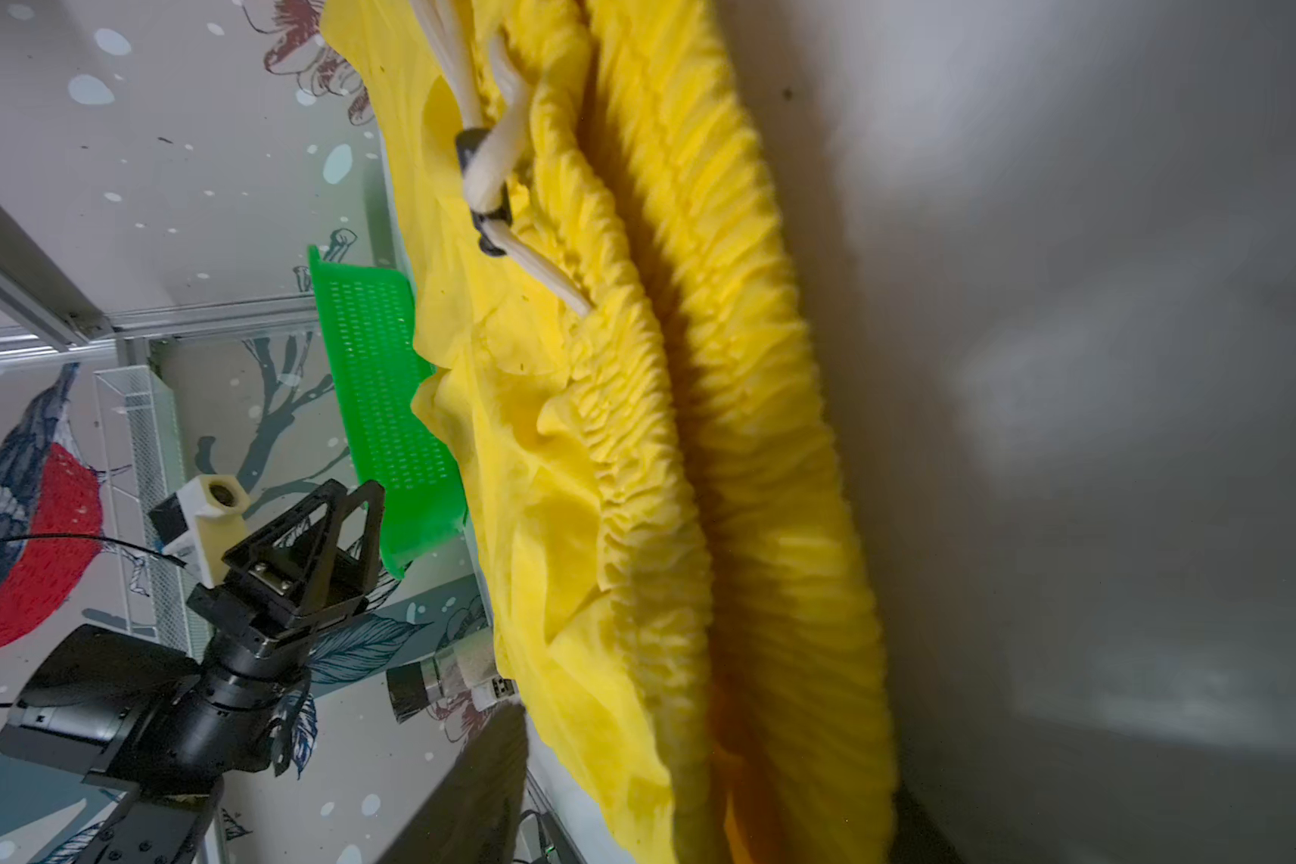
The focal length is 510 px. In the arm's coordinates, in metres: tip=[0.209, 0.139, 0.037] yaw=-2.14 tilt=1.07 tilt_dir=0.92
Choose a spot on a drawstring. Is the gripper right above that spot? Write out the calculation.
Drawstring: pixel (492, 150)
Going straight down, the gripper lands at: (778, 669)
Gap right in the image ≈ -0.041 m
Gap up in the image ≈ 0.091 m
Image right, in the arm's axes = (cos(yaw), sin(yaw)) = (cos(-2.14), sin(-2.14)) = (-0.539, -0.842)
Image up, in the arm's axes = (-sin(yaw), cos(yaw)) = (0.842, -0.539)
Move = gap right × image right + gap up × image up = -0.041 × (-0.539, -0.842) + 0.091 × (0.842, -0.539) = (0.099, -0.015) m
Target = tip + move = (0.209, 0.139) + (0.099, -0.015) = (0.308, 0.124) m
Length of the move = √(0.099² + (-0.015)²) = 0.100 m
Lined up (within 0.02 m)? 0.100 ≥ 0.02, so no
